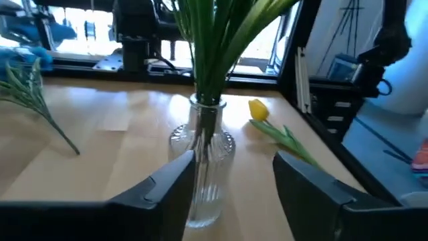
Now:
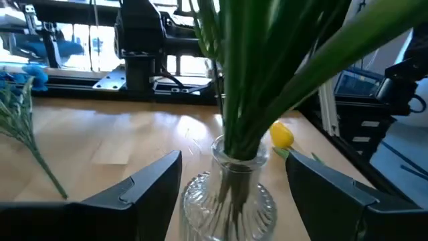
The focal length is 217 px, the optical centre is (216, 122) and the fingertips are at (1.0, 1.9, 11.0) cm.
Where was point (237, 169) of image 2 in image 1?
[207, 111]
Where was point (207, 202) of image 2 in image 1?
[189, 140]
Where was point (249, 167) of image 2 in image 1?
[214, 109]
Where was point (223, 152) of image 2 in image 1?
[197, 102]
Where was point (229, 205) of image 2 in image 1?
[202, 140]
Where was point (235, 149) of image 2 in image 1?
[204, 97]
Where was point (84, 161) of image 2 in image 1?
[90, 128]
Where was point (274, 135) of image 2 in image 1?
[252, 110]
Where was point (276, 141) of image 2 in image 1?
[254, 114]
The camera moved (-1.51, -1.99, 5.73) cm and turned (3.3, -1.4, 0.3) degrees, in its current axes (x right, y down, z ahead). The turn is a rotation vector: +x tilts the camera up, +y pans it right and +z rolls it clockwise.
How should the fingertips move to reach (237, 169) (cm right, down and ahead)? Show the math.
In image 1: (207, 111)
Lens distortion: small
With the camera's turn undone = (207, 111) rotated by (-3.3, 1.4, -0.3) degrees = (212, 124)
Parallax in y = 124 - 169 = -45 px
Pixels from centre = 124 - 122 = 2 px
Depth = (focal length × move down - pixels from centre × move ahead) / parallax = (217 × (-1.99) - 2 × 5.73) / (-45) = (-431.83 - 11.46) / (-45) = -443.29 / (-45) = 9.9 cm
Right of the camera = (x - centre x) × depth / focal length = (237 - 216) × 9.9 / 217 = 1.0 cm
Down from the camera = (y - centre y) × depth / focal length = (169 - 122) × 9.9 / 217 = 2.1 cm
Offset = (right, down, depth) - fingertips = (1.0, 2.1, 9.9) - (1.0, 1.9, 11.0) = (0.0, 0.2, -1.1) cm
Between the fingers? yes
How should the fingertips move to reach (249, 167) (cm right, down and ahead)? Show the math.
In image 1: (214, 109)
Lens distortion: small
With the camera's turn undone = (214, 109) rotated by (-3.3, 1.4, -0.3) degrees = (219, 122)
Parallax in y = 122 - 167 = -45 px
Pixels from centre = 122 - 122 = 0 px
Depth = (focal length × move down - pixels from centre × move ahead) / parallax = (217 × (-1.99) - 0 × 5.73) / (-45) = (-431.83 - 0) / (-45) = -431.83 / (-45) = 9.6 cm
Right of the camera = (x - centre x) × depth / focal length = (249 - 216) × 9.6 / 217 = 1.5 cm
Down from the camera = (y - centre y) × depth / focal length = (167 - 122) × 9.6 / 217 = 2.0 cm
Offset = (right, down, depth) - fingertips = (1.5, 2.0, 9.6) - (1.0, 1.9, 11.0) = (0.5, 0.1, -1.4) cm
Between the fingers? yes
